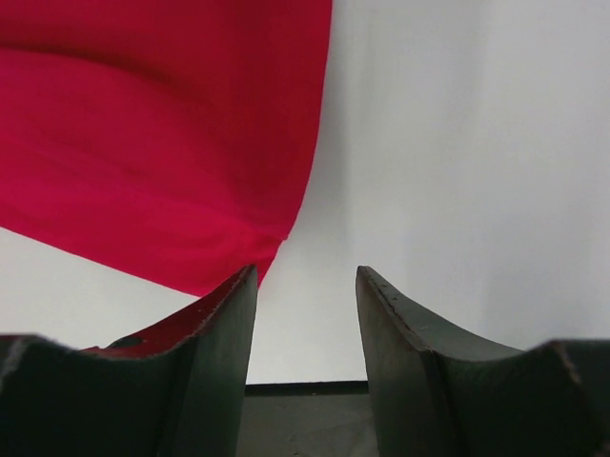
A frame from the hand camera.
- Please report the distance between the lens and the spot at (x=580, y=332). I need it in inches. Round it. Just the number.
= 9
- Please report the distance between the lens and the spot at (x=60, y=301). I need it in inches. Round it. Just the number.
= 9
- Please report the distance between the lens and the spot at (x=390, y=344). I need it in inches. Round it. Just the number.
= 3
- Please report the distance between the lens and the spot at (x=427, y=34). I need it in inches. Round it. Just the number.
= 6
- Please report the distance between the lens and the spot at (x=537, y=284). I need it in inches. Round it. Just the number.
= 8
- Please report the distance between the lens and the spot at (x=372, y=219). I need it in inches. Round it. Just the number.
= 8
